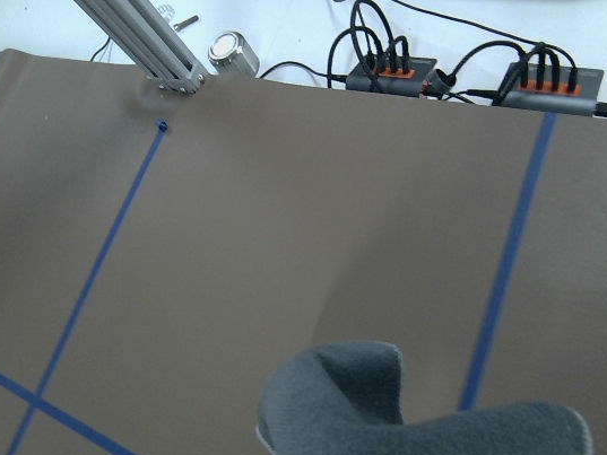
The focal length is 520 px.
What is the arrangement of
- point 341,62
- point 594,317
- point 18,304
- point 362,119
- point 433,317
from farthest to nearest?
1. point 341,62
2. point 18,304
3. point 362,119
4. point 433,317
5. point 594,317

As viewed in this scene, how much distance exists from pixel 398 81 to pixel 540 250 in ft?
0.88

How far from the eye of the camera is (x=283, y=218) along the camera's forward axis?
1.653ft

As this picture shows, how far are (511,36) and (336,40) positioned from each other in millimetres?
216

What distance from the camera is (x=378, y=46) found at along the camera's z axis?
593 mm

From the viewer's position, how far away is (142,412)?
0.48 meters

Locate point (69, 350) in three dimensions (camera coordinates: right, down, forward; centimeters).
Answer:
(-24.2, 12.8, 53.9)

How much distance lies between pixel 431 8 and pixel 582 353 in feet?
1.51

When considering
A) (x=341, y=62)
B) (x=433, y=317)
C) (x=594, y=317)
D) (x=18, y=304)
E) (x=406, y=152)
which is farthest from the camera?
(x=341, y=62)

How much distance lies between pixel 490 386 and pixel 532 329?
0.05 m

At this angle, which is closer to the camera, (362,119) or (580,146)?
(580,146)

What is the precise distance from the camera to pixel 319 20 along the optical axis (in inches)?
28.51

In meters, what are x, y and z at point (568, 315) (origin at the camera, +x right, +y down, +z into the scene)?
(0.192, 0.064, 0.383)

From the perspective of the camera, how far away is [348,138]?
1.673 ft

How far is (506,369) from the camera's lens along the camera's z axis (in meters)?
0.38

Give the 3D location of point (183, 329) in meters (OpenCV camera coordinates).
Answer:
(-0.114, 0.097, 0.498)

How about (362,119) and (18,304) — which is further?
(18,304)

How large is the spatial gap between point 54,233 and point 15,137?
194 mm

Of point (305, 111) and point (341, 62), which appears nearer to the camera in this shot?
point (305, 111)

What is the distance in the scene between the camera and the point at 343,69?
67.6 cm

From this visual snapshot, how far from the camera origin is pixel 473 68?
0.59m

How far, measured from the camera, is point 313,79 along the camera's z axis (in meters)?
0.69

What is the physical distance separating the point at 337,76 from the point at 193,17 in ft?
1.02
